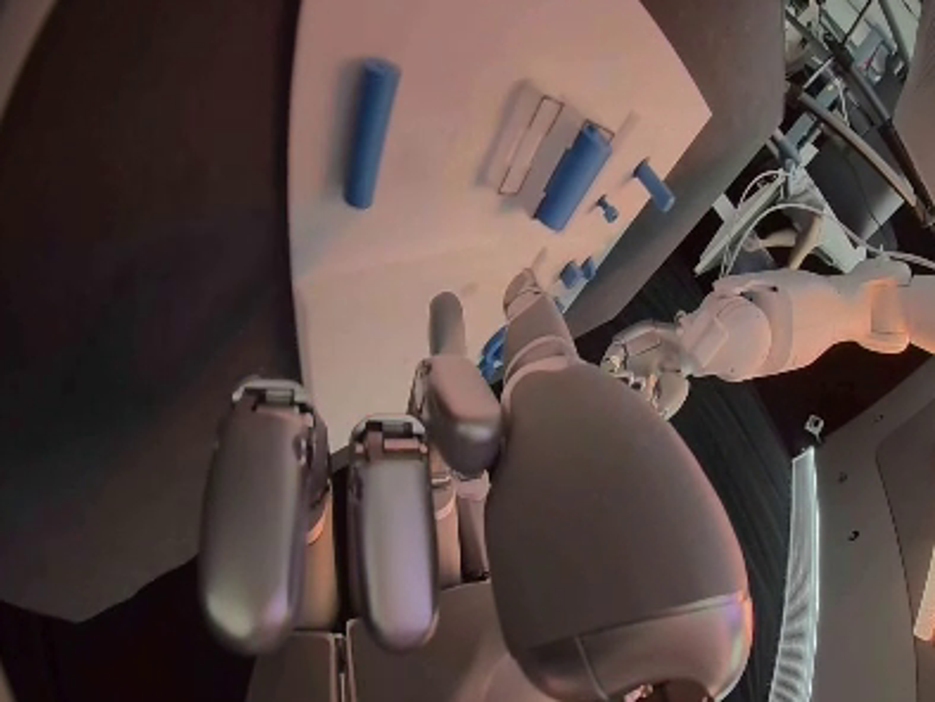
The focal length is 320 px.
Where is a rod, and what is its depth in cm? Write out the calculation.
Location: (366, 136)
Endpoints: (359, 209), (380, 57)
Size in the image = sqrt((380 - 359)^2 + (209 - 57)^2) = 153 px
True size: about 4.9 cm
Depth = focal length * true size / size in the image = 320 * 4.9 / 153 = 10.2 cm
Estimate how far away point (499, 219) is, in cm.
21.2
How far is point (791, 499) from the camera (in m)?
2.114
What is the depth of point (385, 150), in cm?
12.0
